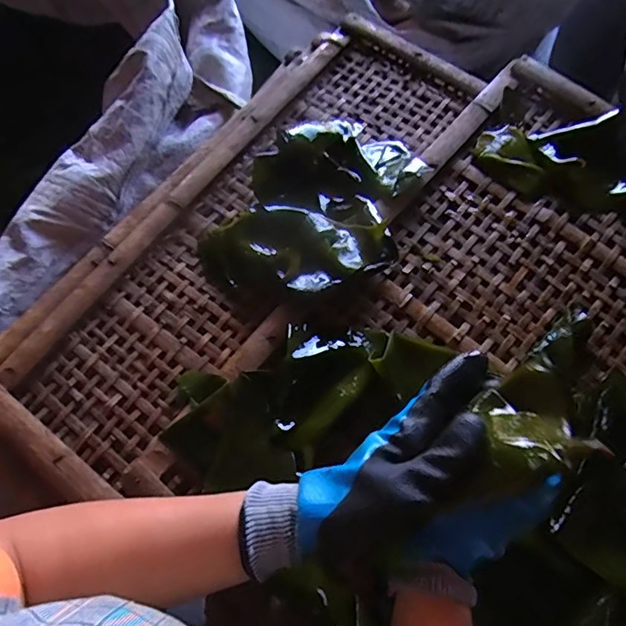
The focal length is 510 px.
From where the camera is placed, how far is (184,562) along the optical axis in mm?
322

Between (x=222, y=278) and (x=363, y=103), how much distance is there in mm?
355

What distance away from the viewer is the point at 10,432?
1.850ft

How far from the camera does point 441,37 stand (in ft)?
4.792

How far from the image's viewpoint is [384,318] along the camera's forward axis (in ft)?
1.949

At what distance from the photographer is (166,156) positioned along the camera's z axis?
0.871 metres

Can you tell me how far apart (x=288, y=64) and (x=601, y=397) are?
670mm

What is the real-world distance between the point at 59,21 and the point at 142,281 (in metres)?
0.759

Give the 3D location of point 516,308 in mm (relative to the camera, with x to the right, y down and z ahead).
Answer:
(237, -5, 593)

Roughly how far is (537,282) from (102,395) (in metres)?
0.532

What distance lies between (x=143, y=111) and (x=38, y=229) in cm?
24.9

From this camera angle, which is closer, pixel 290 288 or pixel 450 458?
pixel 450 458

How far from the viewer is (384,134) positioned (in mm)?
731

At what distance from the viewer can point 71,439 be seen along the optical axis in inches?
22.61

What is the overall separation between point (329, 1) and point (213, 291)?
1.178 meters

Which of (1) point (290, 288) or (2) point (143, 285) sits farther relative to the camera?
(2) point (143, 285)

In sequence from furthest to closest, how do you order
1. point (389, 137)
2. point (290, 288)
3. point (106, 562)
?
point (389, 137)
point (290, 288)
point (106, 562)

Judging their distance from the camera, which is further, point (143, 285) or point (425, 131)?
point (425, 131)

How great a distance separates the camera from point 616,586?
46.7 cm

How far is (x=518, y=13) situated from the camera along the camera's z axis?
1453 mm

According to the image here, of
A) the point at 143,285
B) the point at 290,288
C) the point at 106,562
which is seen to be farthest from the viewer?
the point at 143,285

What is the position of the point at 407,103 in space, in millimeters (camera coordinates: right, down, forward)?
(142, -314, 763)

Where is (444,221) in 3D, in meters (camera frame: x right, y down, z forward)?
(0.168, -0.116, 0.647)
